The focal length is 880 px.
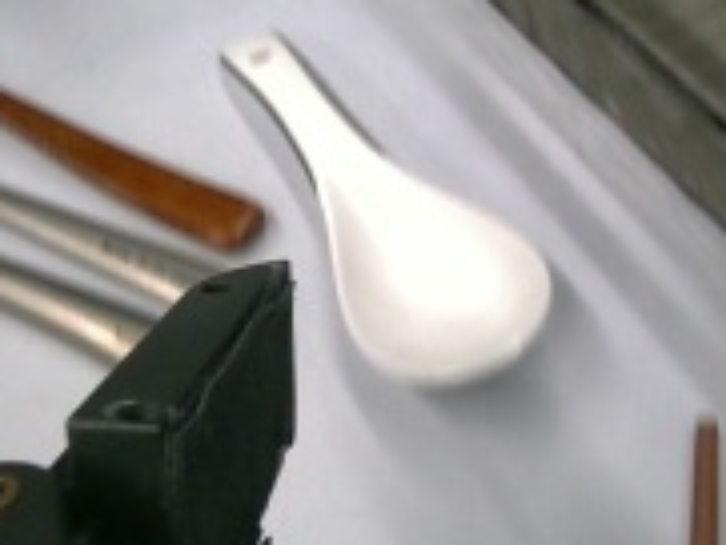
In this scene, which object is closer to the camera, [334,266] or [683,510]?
[683,510]

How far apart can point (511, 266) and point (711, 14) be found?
104mm

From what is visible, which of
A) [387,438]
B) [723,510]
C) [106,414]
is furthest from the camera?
[387,438]

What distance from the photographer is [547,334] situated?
0.628ft

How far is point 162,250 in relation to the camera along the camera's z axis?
217 millimetres

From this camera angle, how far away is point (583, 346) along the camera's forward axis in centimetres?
18.8

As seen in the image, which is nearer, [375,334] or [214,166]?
[375,334]

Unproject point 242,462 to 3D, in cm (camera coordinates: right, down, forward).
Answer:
(-1.1, 1.8, 8.5)

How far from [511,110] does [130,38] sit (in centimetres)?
11.7

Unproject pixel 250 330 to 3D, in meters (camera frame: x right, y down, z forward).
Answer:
(-0.011, 0.006, 0.086)

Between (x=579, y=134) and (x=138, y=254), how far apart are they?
11.3 centimetres

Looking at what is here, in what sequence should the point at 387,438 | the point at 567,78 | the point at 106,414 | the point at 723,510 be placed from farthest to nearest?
the point at 567,78 > the point at 387,438 > the point at 723,510 > the point at 106,414

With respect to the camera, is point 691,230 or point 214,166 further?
point 214,166

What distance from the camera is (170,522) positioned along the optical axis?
7.0 centimetres

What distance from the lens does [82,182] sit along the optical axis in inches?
9.28

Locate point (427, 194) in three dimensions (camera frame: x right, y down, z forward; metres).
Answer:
(0.015, -0.018, 0.202)

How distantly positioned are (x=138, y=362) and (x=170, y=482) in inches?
0.54

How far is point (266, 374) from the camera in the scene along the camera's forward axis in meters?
0.092

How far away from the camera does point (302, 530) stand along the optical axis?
7.05 inches

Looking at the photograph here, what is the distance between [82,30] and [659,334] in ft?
0.625

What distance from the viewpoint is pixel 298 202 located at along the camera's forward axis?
8.74 inches

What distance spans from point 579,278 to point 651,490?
0.051 meters

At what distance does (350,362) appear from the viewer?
0.197m
